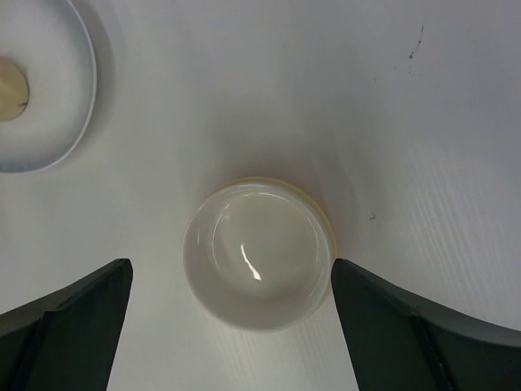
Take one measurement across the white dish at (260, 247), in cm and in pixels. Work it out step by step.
True size ≈ 11.3 cm
Edges: (249, 328), (268, 180)
Size in the image = √((268 − 249)² + (328 − 180)²) = 149 px
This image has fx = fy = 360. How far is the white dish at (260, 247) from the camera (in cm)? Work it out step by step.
Depth = focal length × true size / size in the image = 360 × 11.3 / 149 = 27.3 cm
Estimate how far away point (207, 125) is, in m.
0.30
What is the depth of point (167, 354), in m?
0.34
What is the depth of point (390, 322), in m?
0.10
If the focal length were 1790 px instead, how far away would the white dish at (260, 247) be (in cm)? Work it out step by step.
Depth = focal length × true size / size in the image = 1790 × 11.3 / 149 = 135.8 cm
